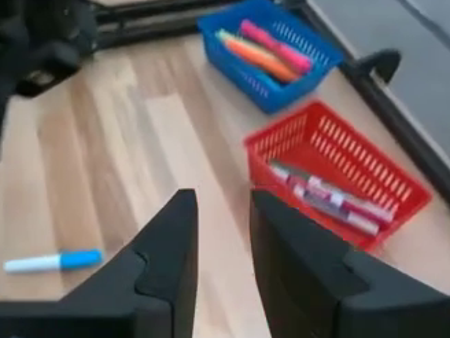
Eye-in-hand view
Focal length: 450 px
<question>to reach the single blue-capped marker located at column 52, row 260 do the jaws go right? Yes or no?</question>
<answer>No</answer>
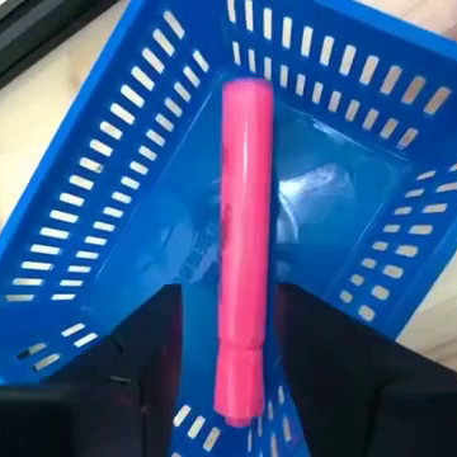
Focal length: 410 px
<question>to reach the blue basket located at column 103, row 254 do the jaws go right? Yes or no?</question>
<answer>No</answer>
